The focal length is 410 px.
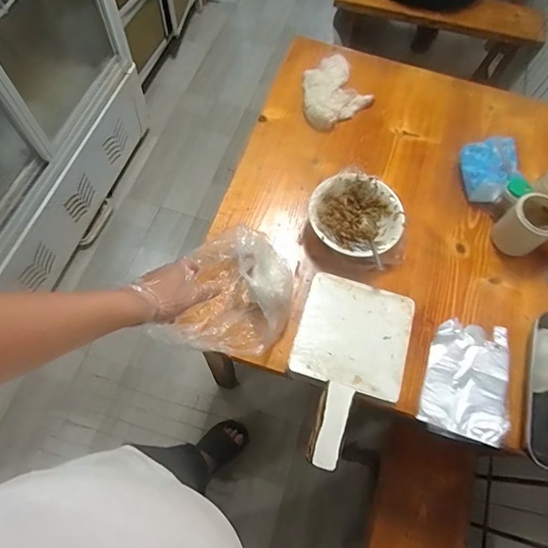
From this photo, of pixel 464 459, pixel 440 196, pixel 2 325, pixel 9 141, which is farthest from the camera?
pixel 9 141

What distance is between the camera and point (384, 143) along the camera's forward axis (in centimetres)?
88.1

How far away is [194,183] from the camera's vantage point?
1.628 m

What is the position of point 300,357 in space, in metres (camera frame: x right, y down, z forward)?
(0.042, 0.132, 0.646)

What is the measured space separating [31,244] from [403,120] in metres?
1.060

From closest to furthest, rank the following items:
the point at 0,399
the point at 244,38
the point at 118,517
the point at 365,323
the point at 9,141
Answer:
1. the point at 118,517
2. the point at 365,323
3. the point at 9,141
4. the point at 0,399
5. the point at 244,38

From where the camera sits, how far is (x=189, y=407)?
1299 millimetres

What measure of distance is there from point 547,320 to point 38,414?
137.1 centimetres

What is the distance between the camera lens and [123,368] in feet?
4.375

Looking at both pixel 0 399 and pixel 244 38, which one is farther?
pixel 244 38

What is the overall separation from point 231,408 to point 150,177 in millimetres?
943

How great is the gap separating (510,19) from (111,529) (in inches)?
80.01

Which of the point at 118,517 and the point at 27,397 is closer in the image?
the point at 118,517

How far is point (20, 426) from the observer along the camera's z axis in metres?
1.239

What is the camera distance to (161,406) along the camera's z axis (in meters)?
1.288

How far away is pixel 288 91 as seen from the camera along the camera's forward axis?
35.86 inches

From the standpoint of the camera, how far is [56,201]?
122.6 centimetres

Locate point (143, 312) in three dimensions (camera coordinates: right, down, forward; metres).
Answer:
(-0.153, 0.045, 0.483)

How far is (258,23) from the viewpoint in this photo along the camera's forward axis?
2106 mm

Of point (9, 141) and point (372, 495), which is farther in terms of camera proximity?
point (9, 141)

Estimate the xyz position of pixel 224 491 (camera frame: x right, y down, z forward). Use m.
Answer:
(-0.147, 0.644, 1.212)

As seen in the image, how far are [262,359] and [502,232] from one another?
1.667 ft

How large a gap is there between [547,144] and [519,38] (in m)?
0.950
